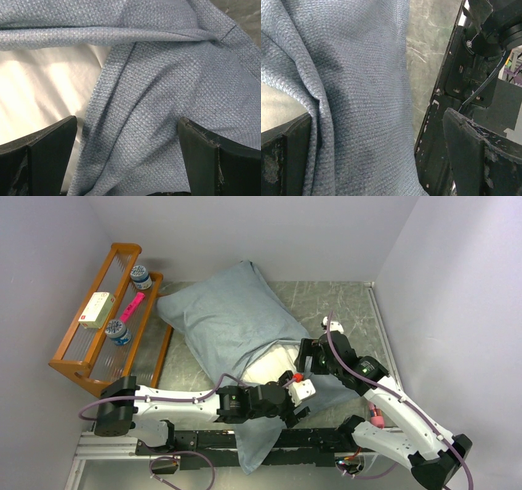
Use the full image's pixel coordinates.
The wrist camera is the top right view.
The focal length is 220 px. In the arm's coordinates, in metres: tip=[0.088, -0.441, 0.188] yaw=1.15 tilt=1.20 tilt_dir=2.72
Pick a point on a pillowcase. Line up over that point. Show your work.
Pillowcase: pixel (352, 63)
Spot straight below the gripper: (388, 133)
Error right in the image ≈ -0.027 m
Error up in the image ≈ 0.038 m
Image right, in the arm's axes = (cos(yaw), sin(yaw)) = (cos(1.15), sin(1.15)) = (0.408, 0.913)
Image up, in the arm's axes = (-sin(yaw), cos(yaw)) = (-0.913, 0.408)
Move = error right × image right + error up × image up = -0.027 × (0.408, 0.913) + 0.038 × (-0.913, 0.408) = (-0.046, -0.009) m
New position = tip + move = (0.088, -0.441) + (-0.046, -0.009) = (0.042, -0.450) m
Distance to move = √((-0.046)² + (-0.009)²) = 0.047 m
Lined up before moving (within 0.02 m)? 0.047 ≥ 0.02, so no
